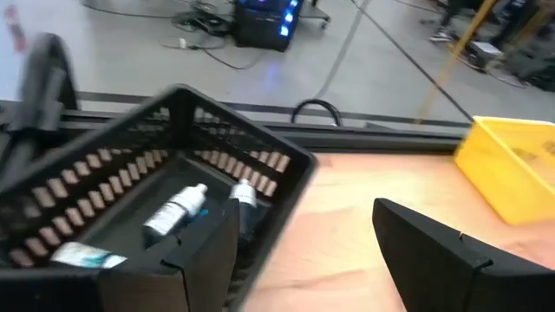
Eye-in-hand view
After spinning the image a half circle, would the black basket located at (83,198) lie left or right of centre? Right
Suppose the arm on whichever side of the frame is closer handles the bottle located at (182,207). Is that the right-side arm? No
